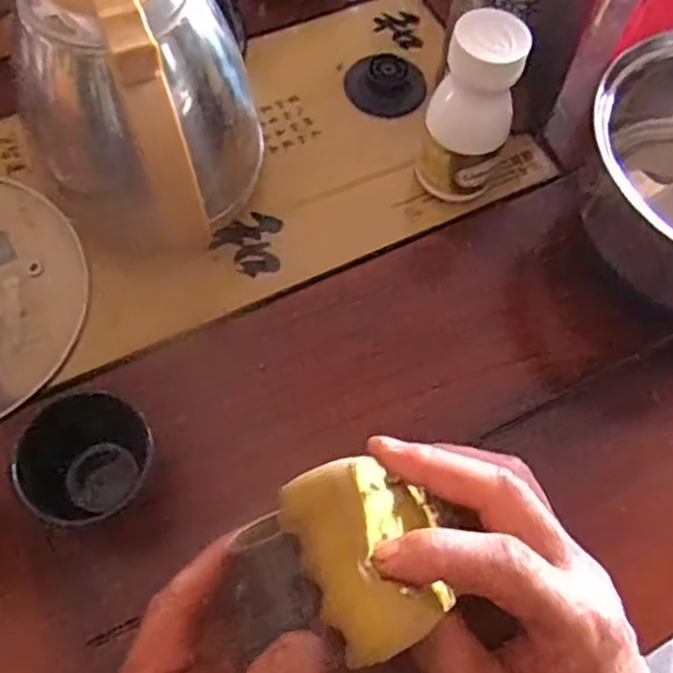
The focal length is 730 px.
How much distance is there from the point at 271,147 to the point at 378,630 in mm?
328

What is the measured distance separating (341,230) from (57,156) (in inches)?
6.81

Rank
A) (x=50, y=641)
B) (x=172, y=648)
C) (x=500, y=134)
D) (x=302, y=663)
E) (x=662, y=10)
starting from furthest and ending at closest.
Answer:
(x=662, y=10) → (x=500, y=134) → (x=50, y=641) → (x=172, y=648) → (x=302, y=663)

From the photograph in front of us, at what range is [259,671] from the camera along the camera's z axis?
25.0cm

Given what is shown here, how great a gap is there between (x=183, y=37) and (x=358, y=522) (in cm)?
24.8

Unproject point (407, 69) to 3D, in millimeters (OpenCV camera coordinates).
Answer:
(49, -183, 496)

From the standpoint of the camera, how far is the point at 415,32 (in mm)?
531

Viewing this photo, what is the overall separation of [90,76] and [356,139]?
0.18 metres

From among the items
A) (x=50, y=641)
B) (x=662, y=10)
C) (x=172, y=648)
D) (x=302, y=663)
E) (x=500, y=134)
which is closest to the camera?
(x=302, y=663)

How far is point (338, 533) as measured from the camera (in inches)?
10.17

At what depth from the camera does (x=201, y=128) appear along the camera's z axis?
39.8 cm

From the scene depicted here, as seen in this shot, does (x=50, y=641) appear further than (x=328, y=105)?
No

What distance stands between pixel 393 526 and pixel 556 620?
65mm

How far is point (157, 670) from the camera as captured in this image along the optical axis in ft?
0.89

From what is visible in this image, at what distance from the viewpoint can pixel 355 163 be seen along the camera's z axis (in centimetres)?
46.5

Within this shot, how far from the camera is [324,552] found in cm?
25.8

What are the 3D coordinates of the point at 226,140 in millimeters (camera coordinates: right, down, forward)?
(-63, -111, 413)

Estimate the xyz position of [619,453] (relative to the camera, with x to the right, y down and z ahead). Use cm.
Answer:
(15.9, 6.6, 41.1)

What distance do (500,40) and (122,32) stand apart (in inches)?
7.44

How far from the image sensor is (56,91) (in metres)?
0.36

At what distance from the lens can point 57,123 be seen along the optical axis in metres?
0.38

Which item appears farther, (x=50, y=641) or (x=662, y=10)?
(x=662, y=10)
